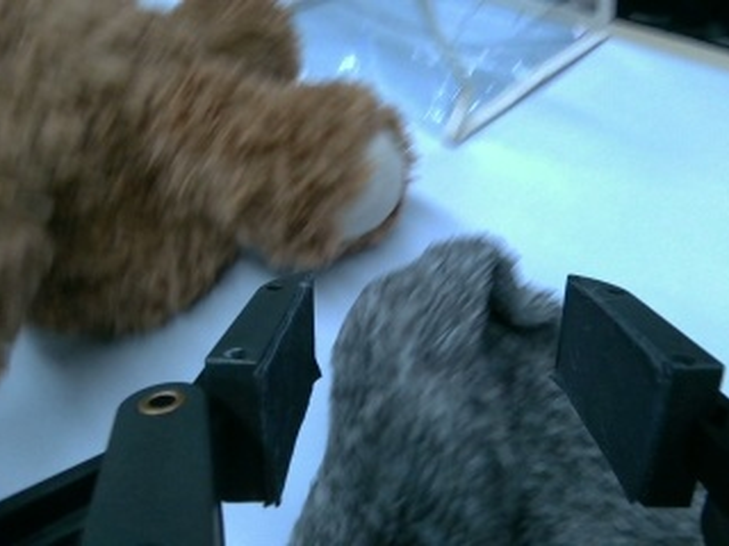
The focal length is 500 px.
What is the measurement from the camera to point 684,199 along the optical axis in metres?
0.246

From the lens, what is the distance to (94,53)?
18.1 cm

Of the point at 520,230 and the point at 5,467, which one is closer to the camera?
the point at 5,467

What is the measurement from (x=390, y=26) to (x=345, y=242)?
286 mm

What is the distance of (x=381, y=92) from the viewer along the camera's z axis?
0.342 metres

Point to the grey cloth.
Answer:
(443, 444)

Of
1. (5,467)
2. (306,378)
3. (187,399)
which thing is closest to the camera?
(187,399)

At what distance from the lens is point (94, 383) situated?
0.201m

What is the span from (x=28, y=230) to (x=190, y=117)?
0.068m

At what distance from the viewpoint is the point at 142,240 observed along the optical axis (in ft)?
0.662

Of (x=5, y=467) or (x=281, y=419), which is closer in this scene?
(x=281, y=419)

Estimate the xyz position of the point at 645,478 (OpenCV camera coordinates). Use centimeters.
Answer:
(4.1, 3.0, 6.9)

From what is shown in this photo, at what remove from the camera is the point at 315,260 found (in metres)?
0.201

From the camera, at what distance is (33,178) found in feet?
0.573

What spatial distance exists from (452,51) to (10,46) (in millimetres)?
292

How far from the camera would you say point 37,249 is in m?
0.176

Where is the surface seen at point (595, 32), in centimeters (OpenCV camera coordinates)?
(17.9, -18.6, 37.1)

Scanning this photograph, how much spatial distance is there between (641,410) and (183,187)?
17.5cm
